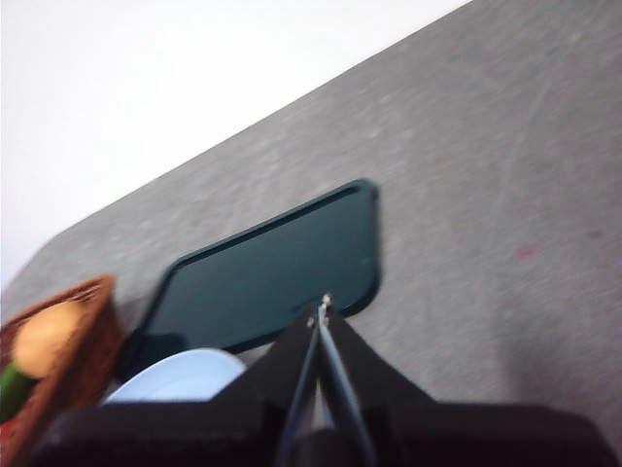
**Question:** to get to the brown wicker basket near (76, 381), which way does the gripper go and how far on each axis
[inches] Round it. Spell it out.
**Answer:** left by eight inches, down by seven inches and forward by eight inches

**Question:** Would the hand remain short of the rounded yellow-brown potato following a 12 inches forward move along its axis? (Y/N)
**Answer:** N

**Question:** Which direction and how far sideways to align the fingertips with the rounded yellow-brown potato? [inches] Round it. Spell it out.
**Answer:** left by ten inches

